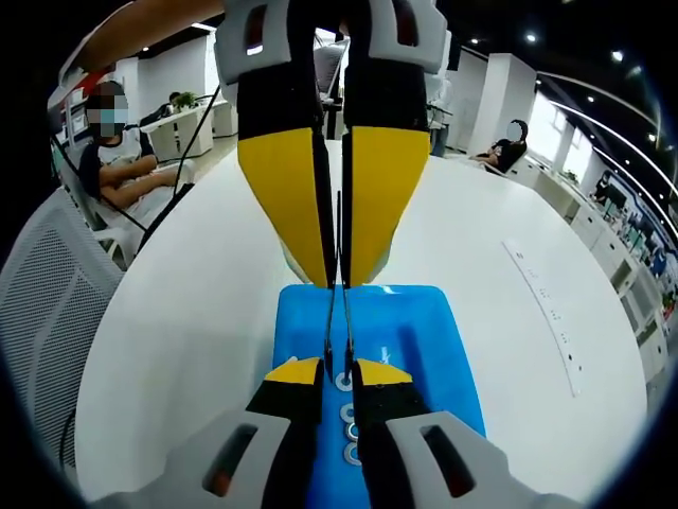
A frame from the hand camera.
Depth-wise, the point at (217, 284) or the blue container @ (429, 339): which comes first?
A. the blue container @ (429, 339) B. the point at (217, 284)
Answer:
A. the blue container @ (429, 339)
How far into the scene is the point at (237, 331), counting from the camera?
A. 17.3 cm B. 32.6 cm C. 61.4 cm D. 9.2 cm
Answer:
A. 17.3 cm
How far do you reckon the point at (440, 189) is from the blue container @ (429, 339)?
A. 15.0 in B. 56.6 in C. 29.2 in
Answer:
A. 15.0 in
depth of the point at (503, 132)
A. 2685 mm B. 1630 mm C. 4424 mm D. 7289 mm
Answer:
A. 2685 mm
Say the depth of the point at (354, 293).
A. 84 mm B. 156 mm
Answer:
B. 156 mm
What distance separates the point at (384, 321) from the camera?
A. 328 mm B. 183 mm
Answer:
B. 183 mm
